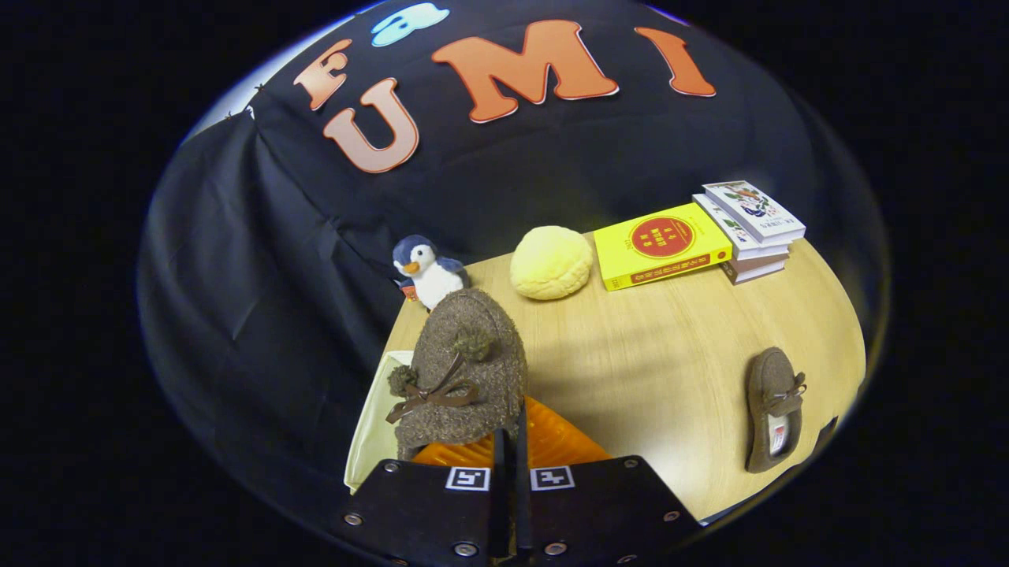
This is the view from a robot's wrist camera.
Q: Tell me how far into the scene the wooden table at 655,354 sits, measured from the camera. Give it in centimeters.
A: Approximately 36.2cm.
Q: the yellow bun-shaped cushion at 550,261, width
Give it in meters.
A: Approximately 0.157m.
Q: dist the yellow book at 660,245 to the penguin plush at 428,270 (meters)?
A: Approximately 0.506m.
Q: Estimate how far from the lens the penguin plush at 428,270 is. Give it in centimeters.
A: Approximately 57.1cm.
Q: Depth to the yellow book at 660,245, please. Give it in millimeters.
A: Approximately 446mm.
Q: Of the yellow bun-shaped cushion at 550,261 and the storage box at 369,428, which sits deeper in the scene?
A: The yellow bun-shaped cushion.
